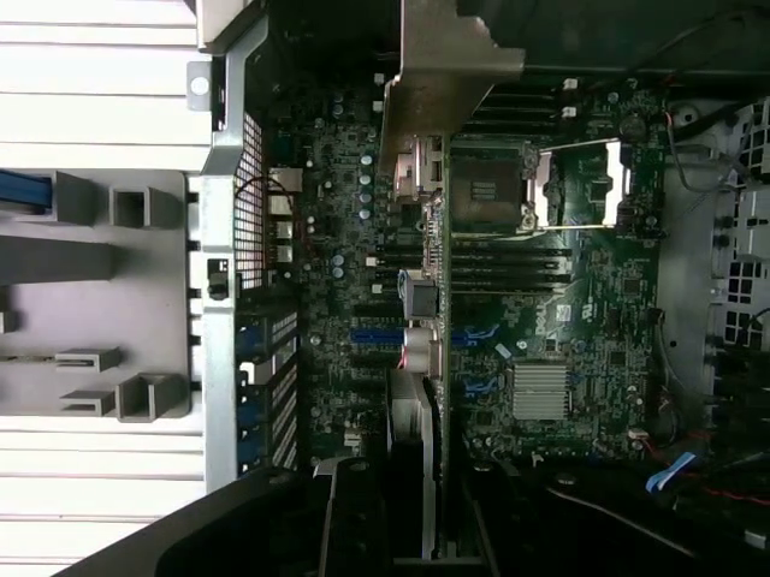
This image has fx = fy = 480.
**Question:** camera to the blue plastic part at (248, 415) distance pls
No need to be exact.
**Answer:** 0.26 metres

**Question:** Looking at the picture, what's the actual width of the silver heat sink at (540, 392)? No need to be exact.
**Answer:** 0.04 metres

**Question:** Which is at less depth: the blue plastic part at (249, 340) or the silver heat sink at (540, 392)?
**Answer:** the blue plastic part

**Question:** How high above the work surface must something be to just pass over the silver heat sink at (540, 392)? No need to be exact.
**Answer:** 0.02 metres

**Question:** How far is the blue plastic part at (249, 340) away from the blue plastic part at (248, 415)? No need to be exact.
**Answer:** 0.04 metres

